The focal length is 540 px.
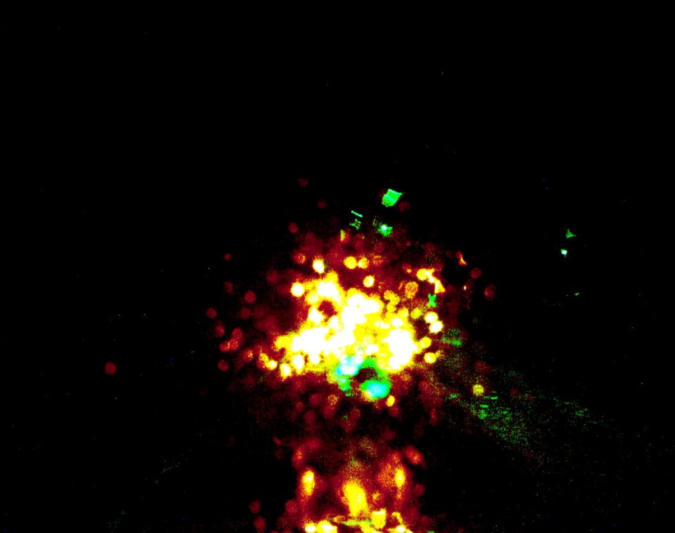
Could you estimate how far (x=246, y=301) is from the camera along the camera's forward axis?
2155 inches

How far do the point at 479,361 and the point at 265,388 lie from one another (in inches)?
223

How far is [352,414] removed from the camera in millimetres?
7870

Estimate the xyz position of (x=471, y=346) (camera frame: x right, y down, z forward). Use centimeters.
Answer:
(383, 223, 1536)

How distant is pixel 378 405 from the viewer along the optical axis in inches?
325

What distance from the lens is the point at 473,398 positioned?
8.21 meters

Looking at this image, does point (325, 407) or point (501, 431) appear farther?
point (325, 407)

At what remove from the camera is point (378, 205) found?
57.0 m

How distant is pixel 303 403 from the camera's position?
842cm

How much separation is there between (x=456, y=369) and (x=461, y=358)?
100 inches

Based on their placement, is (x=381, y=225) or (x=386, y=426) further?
(x=381, y=225)

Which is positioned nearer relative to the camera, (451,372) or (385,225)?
(451,372)

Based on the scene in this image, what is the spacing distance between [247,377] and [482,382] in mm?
5531

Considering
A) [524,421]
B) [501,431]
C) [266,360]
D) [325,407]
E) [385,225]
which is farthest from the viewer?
[385,225]

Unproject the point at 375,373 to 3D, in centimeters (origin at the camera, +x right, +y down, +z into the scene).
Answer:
(56, 156, 798)

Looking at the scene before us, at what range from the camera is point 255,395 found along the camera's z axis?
9.57 metres

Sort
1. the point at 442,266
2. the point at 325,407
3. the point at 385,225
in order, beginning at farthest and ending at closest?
the point at 385,225 > the point at 442,266 > the point at 325,407

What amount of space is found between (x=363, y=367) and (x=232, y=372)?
6.66 meters

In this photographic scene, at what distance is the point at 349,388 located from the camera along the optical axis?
25.9 feet

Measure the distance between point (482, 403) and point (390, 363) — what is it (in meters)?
1.45

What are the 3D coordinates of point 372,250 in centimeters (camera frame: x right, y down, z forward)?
(341, -157, 5391)

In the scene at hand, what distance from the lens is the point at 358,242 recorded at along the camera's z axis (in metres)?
54.4

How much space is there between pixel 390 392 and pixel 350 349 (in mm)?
894
